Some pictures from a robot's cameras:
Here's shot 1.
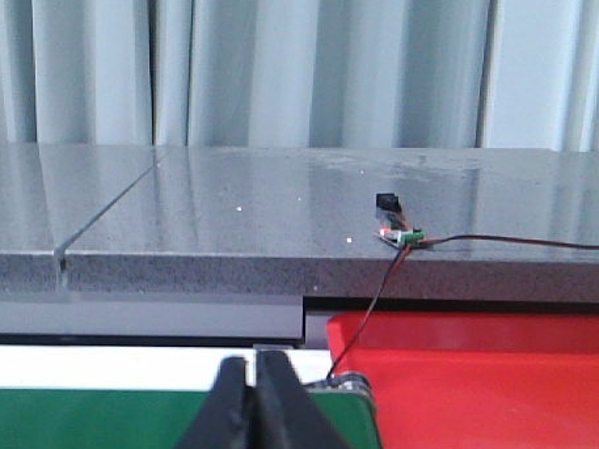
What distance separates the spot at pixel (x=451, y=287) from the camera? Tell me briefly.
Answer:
Roughly 59 centimeters from the viewpoint.
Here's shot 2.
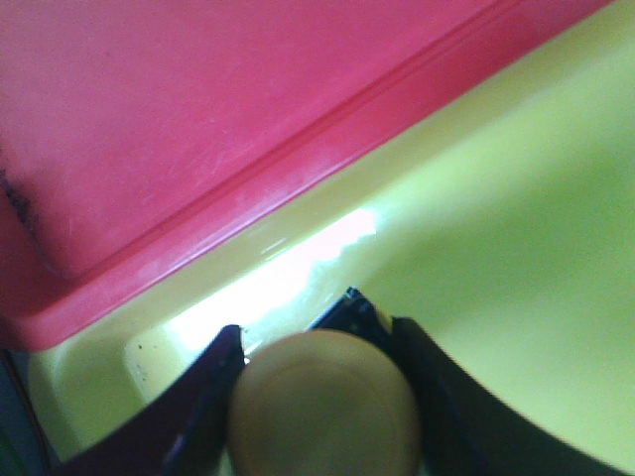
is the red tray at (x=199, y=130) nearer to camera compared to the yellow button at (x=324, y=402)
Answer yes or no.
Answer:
no
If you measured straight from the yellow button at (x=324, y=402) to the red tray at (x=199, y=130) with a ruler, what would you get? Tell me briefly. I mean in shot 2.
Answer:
Close to 15 centimeters.
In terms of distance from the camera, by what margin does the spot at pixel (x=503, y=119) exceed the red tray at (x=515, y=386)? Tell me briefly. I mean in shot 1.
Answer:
Approximately 64 centimeters.
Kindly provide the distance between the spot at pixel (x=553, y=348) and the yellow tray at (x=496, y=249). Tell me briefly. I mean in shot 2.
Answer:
Approximately 4 centimeters.
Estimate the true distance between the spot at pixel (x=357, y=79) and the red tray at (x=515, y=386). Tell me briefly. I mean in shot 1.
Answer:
77 centimeters
